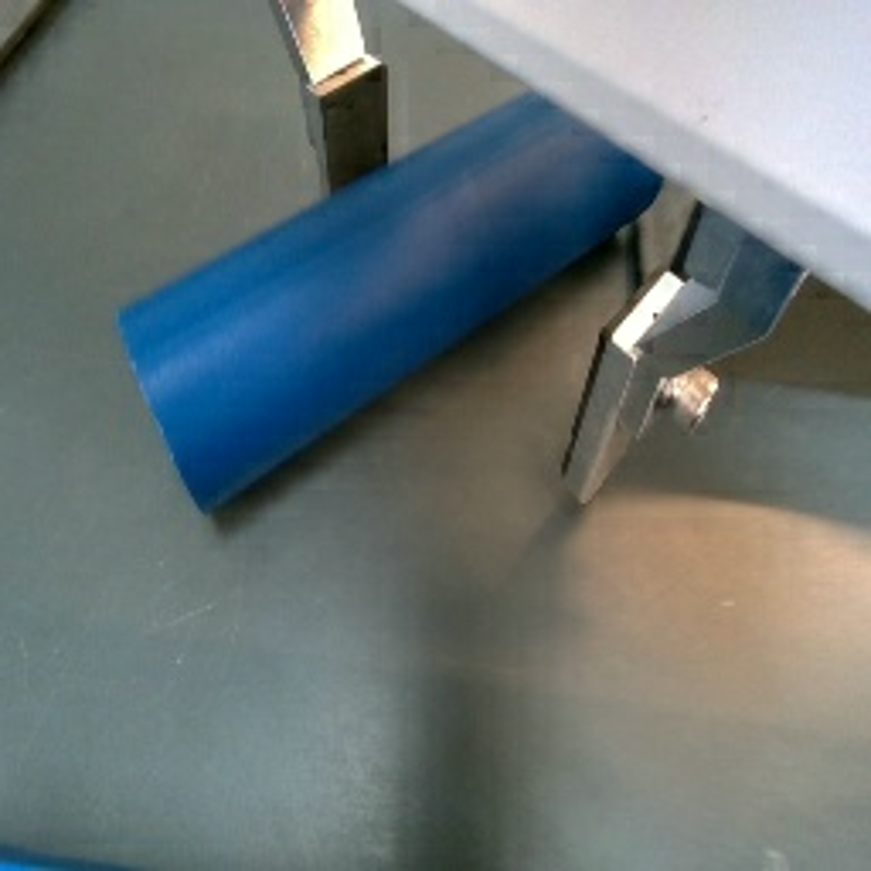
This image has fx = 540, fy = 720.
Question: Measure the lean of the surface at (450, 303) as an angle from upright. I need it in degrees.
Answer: 15 deg

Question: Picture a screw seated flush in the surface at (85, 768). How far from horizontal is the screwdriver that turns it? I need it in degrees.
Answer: 90 deg

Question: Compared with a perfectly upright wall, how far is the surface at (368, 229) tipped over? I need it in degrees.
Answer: 78 deg

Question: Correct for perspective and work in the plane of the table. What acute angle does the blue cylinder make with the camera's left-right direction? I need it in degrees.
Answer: 33 deg

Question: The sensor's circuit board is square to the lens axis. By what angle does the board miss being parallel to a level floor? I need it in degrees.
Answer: 34 deg

